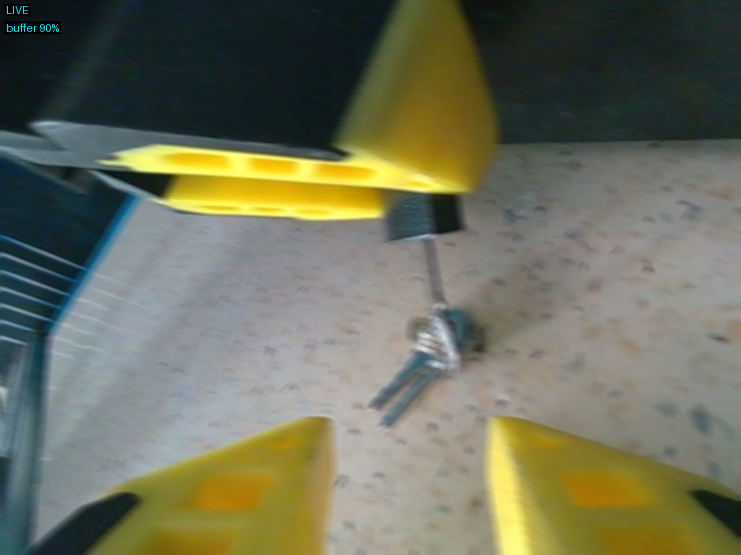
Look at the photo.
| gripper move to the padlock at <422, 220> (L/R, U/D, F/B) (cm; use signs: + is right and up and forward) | (+0.2, +3.6, +2.2) |
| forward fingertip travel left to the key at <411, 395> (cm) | 4.0 |
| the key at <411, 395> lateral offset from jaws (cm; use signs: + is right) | +0.1 |
